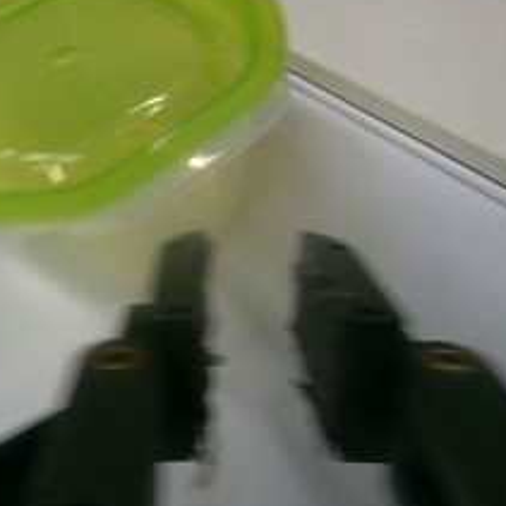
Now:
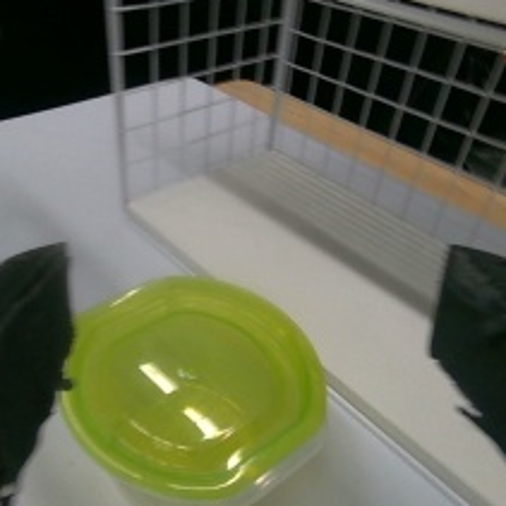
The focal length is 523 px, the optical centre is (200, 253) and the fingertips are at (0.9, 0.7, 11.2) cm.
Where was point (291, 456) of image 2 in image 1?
[232, 125]
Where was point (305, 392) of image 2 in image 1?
[252, 38]
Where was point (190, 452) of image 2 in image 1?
[83, 158]
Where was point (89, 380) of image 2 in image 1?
out of view
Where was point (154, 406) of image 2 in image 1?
[30, 118]
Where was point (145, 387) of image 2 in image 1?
[11, 99]
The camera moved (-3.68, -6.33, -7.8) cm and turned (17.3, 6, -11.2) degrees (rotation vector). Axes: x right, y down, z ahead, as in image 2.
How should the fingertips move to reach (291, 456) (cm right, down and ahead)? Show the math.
In image 1: (232, 125)
Lens distortion: small
With the camera's turn undone = (232, 125) rotated by (-17.3, -6, 11.2) degrees = (185, 288)
Disparity in y = 288 − 456 = -168 px
Pixels from centre = 288 − 253 = 35 px
Depth = (focal length × move down − pixels from centre × move ahead) ÷ disparity = (523 × (-6.33) − 35 × (-7.8)) ÷ (-168) = (-3310.59 − (-273)) ÷ (-168) = -3037.59 ÷ (-168) = 18.1 cm
Right of the camera = (x − centre x) × depth ÷ focal length = (291 − 200) × 18.1 ÷ 523 = 3.1 cm
Down from the camera = (y − centre y) × depth ÷ focal length = (456 − 253) × 18.1 ÷ 523 = 7.0 cm
Offset = (right, down, depth) − fingertips = (3.1, 7.0, 18.1) − (0.9, 0.7, 11.2) = (2.2, 6.3, 6.9) cm
Between the fingers? no
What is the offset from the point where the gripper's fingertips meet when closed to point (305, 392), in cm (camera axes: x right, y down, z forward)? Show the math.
In image 1: (252, 38)
Lens distortion: small
With the camera's turn undone = (252, 38) rotated by (-17.3, -6, 11.2) degrees = (218, 215)
Disparity in y = 215 − 392 = -177 px
Pixels from centre = 215 − 253 = -38 px
Depth = (focal length × move down − pixels from centre × move ahead) ÷ disparity = (523 × (-6.33) − (-38) × (-7.8)) ÷ (-177) = (-3310.59 − 296.4) ÷ (-177) = -3606.99 ÷ (-177) = 20.4 cm
Right of the camera = (x − centre x) × depth ÷ focal length = (305 − 200) × 20.4 ÷ 523 = 4.1 cm
Down from the camera = (y − centre y) × depth ÷ focal length = (392 − 253) × 20.4 ÷ 523 = 5.4 cm
Offset = (right, down, depth) − fingertips = (4.1, 5.4, 20.4) − (0.9, 0.7, 11.2) = (3.2, 4.7, 9.2) cm
Between the fingers? no
